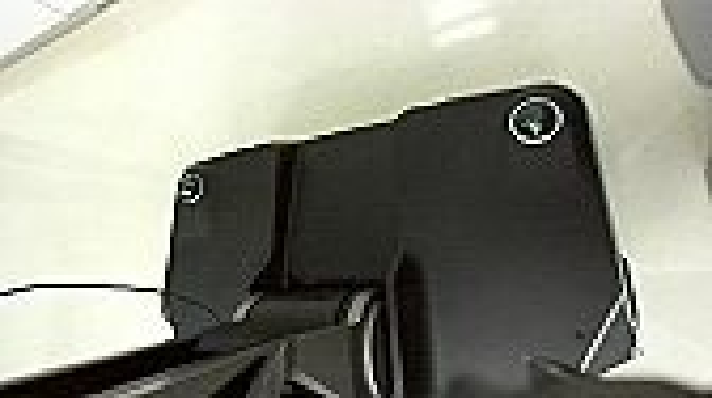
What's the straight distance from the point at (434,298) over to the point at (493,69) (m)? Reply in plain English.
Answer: The straight-line distance between the point at (434,298) and the point at (493,69) is 0.493 m.
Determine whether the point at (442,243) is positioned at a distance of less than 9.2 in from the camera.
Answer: No.
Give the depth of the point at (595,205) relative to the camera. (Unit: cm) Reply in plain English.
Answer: The point at (595,205) appears at a camera distance of 41.0 cm.
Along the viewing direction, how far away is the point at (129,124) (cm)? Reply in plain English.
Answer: From the viewpoint of this photo, the point at (129,124) is 109.9 cm away.
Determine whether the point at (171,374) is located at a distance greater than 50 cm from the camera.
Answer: No.
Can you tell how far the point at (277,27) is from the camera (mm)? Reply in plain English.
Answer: The point at (277,27) sits 939 mm from the camera.
